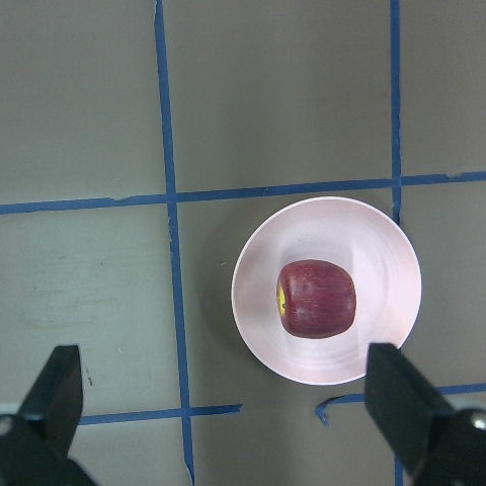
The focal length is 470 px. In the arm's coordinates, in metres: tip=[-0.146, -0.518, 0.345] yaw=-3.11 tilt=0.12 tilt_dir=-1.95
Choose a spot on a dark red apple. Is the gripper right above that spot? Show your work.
Dark red apple: at (316, 291)
Going straight down, the gripper lands at: (192, 246)
Gap right in the image ≈ 0.111 m
Gap up in the image ≈ -0.035 m
Image right, in the arm's axes = (cos(yaw), sin(yaw)) = (cos(-3.11), sin(-3.11)) = (-1.000, -0.032)
Image up, in the arm's axes = (-sin(yaw), cos(yaw)) = (0.032, -1.000)
Move = gap right * image right + gap up * image up = 0.111 * (-1.000, -0.032) + (-0.035) * (0.032, -1.000) = (-0.112, 0.031) m
New position = tip + move = (-0.146, -0.518) + (-0.112, 0.031) = (-0.258, -0.487) m
Length of the move = sqrt((-0.112)^2 + 0.031^2) = 0.116 m
Lined up (within 0.02 m)? 0.116 >= 0.02, so no
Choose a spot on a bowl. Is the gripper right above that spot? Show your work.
Bowl: at (343, 232)
Going straight down, the gripper lands at: (192, 246)
Gap right in the image ≈ 0.159 m
Gap up in the image ≈ 0.013 m
Image right, in the arm's axes = (cos(yaw), sin(yaw)) = (cos(-3.11), sin(-3.11)) = (-1.000, -0.032)
Image up, in the arm's axes = (-sin(yaw), cos(yaw)) = (0.032, -1.000)
Move = gap right * image right + gap up * image up = 0.159 * (-1.000, -0.032) + 0.013 * (0.032, -1.000) = (-0.159, -0.018) m
New position = tip + move = (-0.146, -0.518) + (-0.159, -0.018) = (-0.305, -0.536) m
Length of the move = sqrt((-0.159)^2 + (-0.018)^2) = 0.160 m
Lined up (within 0.02 m)? 0.160 >= 0.02, so no
